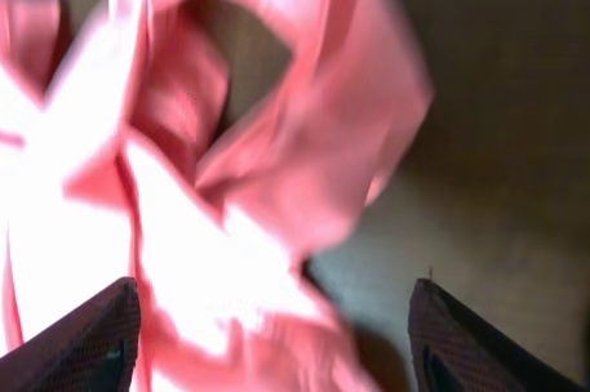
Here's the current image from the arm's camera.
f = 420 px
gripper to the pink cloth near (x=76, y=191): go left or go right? left
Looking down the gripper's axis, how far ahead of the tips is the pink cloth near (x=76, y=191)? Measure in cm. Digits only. 6.7
